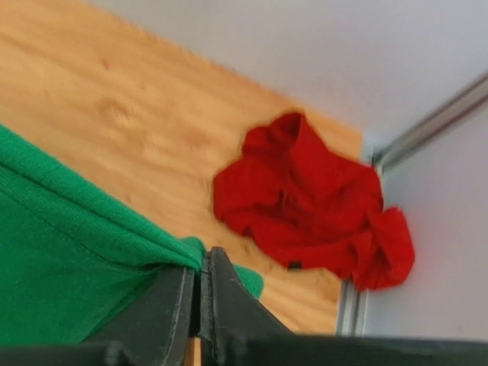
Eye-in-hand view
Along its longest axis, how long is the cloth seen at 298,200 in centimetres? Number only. 26.2
